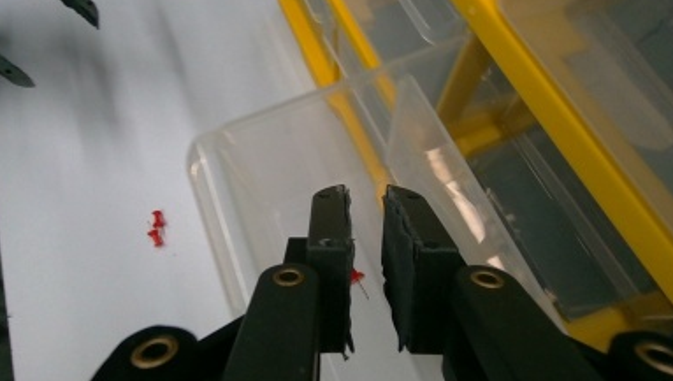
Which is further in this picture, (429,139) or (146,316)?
(146,316)

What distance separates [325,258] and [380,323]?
22.8 cm

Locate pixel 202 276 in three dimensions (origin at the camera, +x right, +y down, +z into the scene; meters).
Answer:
(-0.105, 0.068, 0.297)

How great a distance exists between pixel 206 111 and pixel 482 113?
10.18 inches

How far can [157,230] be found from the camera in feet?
1.016

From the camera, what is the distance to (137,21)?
0.400 metres

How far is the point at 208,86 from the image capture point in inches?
14.47

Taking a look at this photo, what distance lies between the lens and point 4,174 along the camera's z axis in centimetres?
33.1

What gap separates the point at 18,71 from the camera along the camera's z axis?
0.866 ft

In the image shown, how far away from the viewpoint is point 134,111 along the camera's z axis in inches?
14.06

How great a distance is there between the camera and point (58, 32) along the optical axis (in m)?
0.394

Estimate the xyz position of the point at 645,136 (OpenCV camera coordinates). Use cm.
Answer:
(7.6, -1.3, 9.5)

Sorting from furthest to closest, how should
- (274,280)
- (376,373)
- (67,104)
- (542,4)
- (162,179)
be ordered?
1. (67,104)
2. (162,179)
3. (376,373)
4. (542,4)
5. (274,280)

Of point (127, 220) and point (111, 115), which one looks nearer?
point (127, 220)

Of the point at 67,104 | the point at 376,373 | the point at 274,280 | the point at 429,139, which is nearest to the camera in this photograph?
the point at 274,280

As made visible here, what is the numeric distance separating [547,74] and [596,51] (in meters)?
0.013

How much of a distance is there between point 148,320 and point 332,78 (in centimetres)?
24.9

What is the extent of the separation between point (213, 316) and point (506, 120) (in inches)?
9.47

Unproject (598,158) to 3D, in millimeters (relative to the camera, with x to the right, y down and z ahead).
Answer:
(67, -8, 100)

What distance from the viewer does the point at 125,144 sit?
34.3 centimetres

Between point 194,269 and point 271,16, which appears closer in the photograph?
point 194,269

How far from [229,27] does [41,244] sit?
26.9 centimetres

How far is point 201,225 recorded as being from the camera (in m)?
0.314
